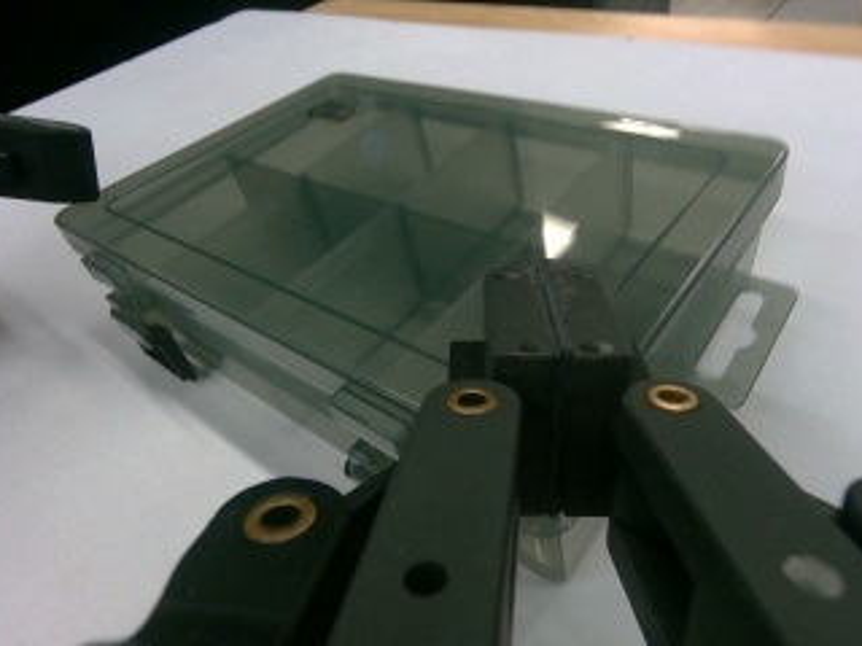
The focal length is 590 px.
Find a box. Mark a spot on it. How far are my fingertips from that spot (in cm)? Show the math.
Where the fingertips would meet: at (541, 356), depth ≈ 11.2 cm
Box: at (292, 248), depth ≈ 21.5 cm
Forward = object depth − fingertip depth = 21.5 − 11.2 = 10.3 cm
Right of the fingertips ≈ -8.3 cm
Down from the fingertips ≈ -3.4 cm
Distance = √(forward² + right² + down²) = √(10.3² + (-8.3)² + (-3.4)²) = 13.7 cm
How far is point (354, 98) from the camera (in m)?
0.249
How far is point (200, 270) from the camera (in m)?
0.172
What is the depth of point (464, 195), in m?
0.210
